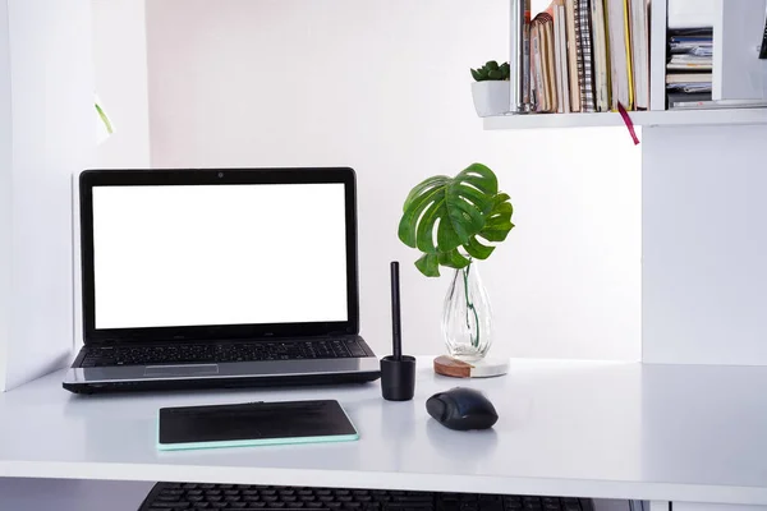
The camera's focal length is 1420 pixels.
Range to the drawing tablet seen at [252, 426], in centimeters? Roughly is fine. 163
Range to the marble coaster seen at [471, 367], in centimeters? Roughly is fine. 190
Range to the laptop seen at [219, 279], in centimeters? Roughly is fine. 200
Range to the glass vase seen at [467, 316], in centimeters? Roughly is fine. 195
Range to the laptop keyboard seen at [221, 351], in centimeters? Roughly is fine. 193
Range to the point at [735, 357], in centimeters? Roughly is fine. 200
